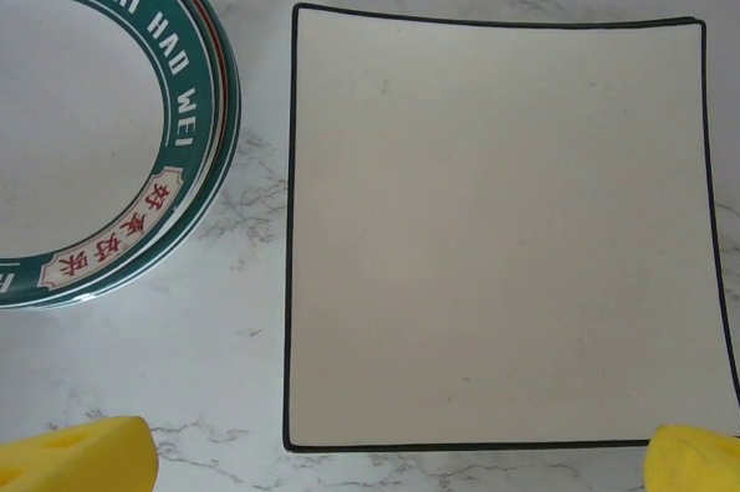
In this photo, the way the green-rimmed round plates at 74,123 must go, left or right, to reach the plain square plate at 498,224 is right.
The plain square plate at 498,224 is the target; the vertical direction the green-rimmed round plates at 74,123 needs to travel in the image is down.
